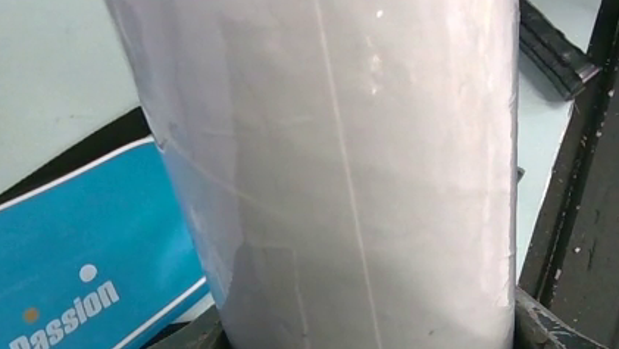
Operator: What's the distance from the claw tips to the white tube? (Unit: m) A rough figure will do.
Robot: Estimated at 0.09 m.
